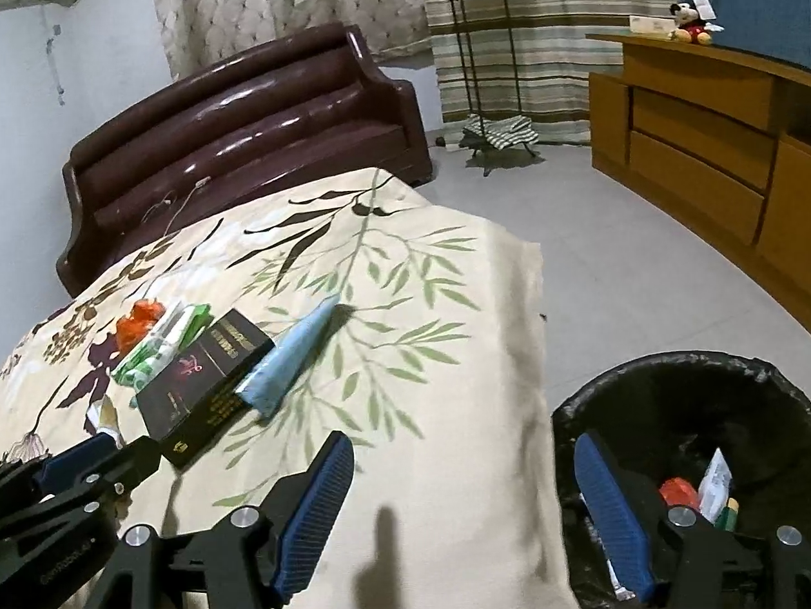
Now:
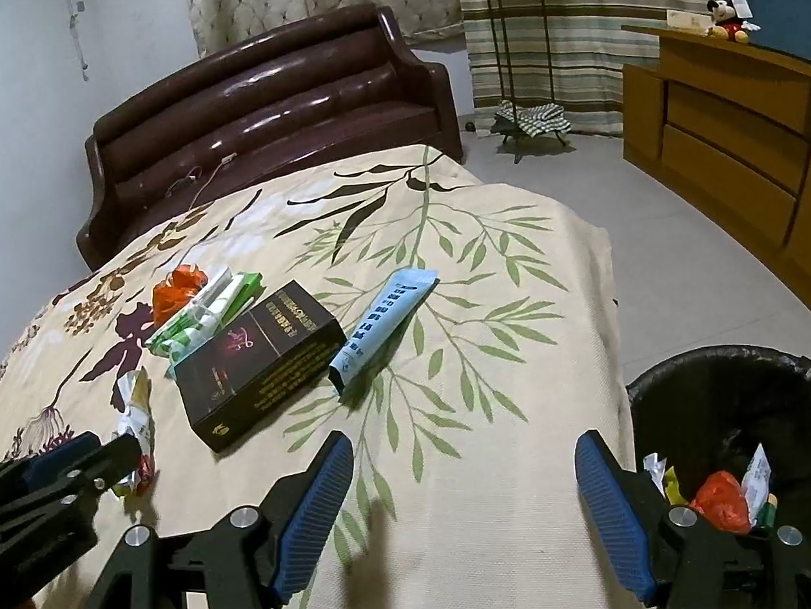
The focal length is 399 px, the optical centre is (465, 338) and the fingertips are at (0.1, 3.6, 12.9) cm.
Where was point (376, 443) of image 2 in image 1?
[294, 461]
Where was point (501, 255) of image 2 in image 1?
[421, 279]
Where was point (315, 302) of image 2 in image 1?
[256, 329]
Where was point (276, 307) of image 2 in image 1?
[220, 333]
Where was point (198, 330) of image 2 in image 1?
[158, 359]
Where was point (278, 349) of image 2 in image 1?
[223, 370]
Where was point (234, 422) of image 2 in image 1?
[191, 439]
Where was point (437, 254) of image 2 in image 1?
[364, 280]
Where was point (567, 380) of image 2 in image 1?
[466, 398]
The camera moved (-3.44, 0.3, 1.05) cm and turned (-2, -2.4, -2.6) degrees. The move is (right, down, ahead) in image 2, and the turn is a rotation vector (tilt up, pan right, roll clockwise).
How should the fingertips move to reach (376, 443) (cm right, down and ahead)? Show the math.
In image 1: (294, 461)
Lens distortion: too large to triangulate
Depth ≈ 15.1 cm
Right of the camera ≈ -3.5 cm
Down from the camera ≈ 4.2 cm
From the fingertips = (right, down, depth) - fingertips = (-3.5, 4.2, 15.1) - (0.1, 3.6, 12.9) = (-3.6, 0.6, 2.2) cm
Is that point where the fingertips would close? no
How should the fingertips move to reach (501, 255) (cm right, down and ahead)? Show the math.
In image 1: (421, 279)
Lens distortion: small
Without the rotation = (421, 279) rotated by (2, 2.4, 2.6) degrees = (441, 263)
Disparity in x = 441 - 501 = -60 px
Pixels from centre = 441 - 465 = -24 px
Depth = (focal length × move right - pixels from centre × move ahead) / disparity = (399 × (-3.44) - (-24) × 1.05) / (-60) = (-1372.56 - (-25.2)) / (-60) = -1347.36 / (-60) = 22.5 cm
Right of the camera = (x - centre x) × depth / focal length = (501 - 465) × 22.5 / 399 = 2.0 cm
Down from the camera = (y - centre y) × depth / focal length = (255 - 338) × 22.5 / 399 = -4.7 cm
From the fingertips = (right, down, depth) - fingertips = (2.0, -4.7, 22.5) - (0.1, 3.6, 12.9) = (1.9, -8.3, 9.6) cm
Is that point where the fingertips would close? no
